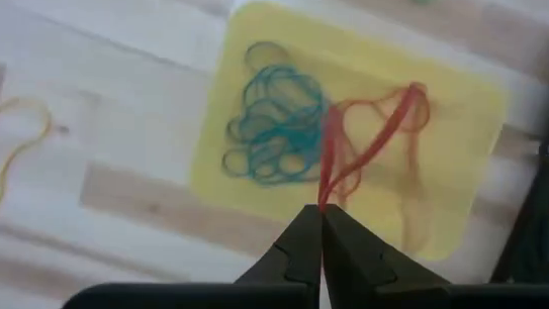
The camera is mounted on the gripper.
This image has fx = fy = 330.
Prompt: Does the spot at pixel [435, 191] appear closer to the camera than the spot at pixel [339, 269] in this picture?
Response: No.

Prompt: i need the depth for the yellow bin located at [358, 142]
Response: 27.4 centimetres.

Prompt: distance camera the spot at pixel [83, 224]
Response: 27.6 centimetres.

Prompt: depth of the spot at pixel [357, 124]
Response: 27.2 centimetres.

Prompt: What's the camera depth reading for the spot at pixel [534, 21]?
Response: 26.5 centimetres.

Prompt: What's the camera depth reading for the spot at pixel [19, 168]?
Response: 26.9 centimetres.

